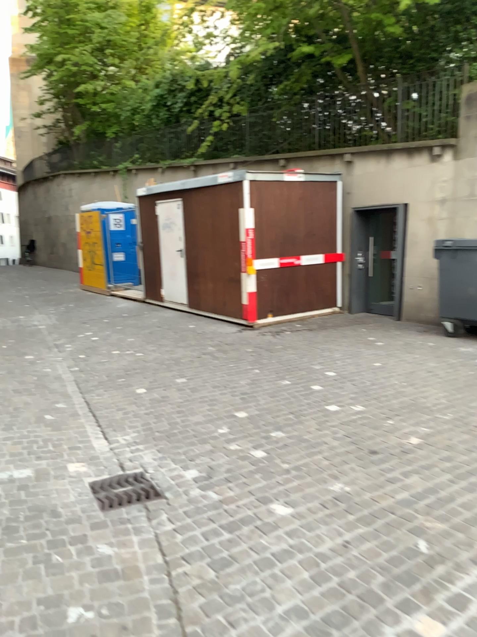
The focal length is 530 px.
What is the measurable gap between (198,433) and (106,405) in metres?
1.12

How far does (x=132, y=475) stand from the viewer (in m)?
3.51

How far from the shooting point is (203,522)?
9.38ft

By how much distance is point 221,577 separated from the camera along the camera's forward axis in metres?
2.38

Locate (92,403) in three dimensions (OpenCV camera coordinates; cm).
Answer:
(-137, 80, 491)

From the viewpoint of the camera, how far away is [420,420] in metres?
4.22

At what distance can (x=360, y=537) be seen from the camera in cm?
264

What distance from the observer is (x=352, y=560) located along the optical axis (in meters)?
2.47

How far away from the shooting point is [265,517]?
288 cm

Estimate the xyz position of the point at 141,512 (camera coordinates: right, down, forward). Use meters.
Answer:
(-0.55, 1.11, 2.99)

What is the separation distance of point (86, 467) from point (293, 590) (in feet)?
6.06

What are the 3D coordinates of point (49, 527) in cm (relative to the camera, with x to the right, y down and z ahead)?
(-101, 112, 280)

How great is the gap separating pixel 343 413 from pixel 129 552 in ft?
7.87

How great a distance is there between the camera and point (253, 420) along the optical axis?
4.40 metres

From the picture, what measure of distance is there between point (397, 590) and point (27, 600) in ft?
5.13

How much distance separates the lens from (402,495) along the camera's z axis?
3045 mm
